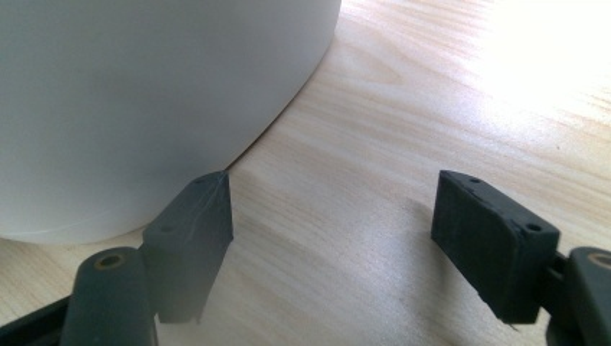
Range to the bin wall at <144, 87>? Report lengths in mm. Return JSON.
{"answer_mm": 86}
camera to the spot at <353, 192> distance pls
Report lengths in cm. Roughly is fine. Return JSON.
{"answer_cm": 12}
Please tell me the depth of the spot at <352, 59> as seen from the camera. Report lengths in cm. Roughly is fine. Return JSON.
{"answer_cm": 15}
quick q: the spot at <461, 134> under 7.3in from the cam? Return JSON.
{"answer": true}
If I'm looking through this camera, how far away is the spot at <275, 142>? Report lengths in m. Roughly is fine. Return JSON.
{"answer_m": 0.13}
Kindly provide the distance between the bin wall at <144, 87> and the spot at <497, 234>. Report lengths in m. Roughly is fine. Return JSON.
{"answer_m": 0.10}
